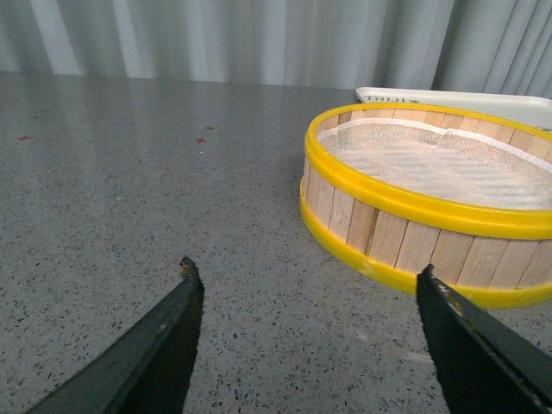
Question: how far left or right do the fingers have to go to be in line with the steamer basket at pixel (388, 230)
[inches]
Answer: Estimate: 2.3 inches to the right.

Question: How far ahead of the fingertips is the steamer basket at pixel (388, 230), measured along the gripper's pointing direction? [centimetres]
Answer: About 9.6 centimetres.

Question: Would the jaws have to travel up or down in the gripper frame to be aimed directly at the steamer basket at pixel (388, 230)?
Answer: The gripper should go down.

